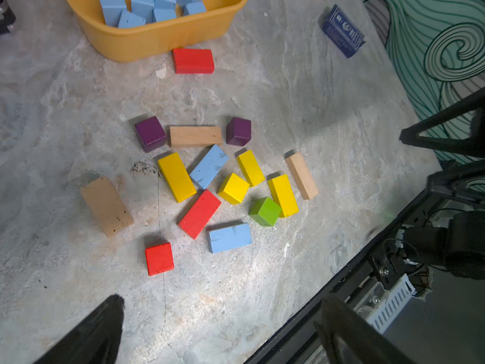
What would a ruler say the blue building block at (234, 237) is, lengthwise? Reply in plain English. 0.06m or so.
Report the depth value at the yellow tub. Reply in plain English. 0.25m.
